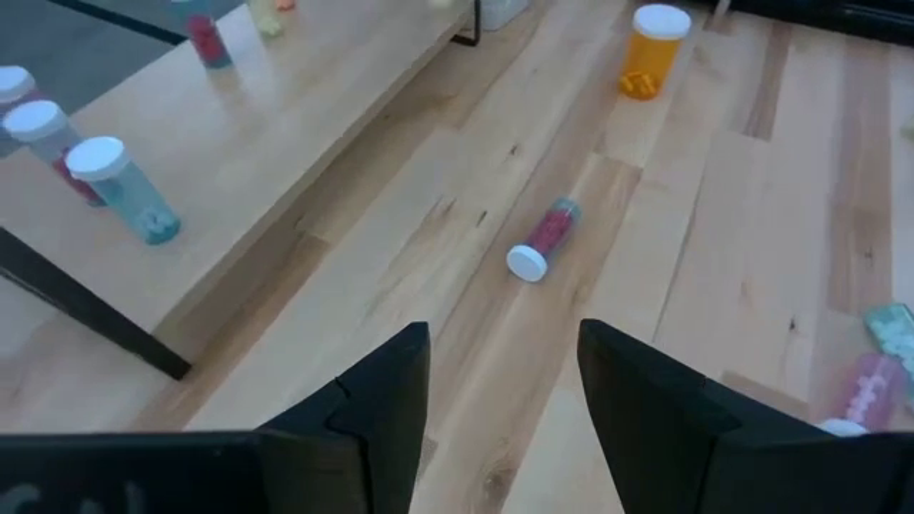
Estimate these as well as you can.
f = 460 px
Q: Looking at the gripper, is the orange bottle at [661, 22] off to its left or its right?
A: right
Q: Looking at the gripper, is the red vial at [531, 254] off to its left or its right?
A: right
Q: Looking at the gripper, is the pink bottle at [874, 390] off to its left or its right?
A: right
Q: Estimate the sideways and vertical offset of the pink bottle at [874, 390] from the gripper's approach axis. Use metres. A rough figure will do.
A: 0.22 to the right and 0.10 down
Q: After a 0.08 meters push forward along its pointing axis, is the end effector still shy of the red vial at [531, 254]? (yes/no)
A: Yes.
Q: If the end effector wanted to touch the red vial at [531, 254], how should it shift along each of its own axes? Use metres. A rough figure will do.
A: 0.03 to the right, 0.04 down and 0.18 forward
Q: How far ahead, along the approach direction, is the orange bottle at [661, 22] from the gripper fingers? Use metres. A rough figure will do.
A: 0.33
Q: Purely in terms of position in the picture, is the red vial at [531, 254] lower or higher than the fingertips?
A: Higher.
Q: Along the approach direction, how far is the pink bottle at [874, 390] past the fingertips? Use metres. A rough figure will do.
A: 0.12
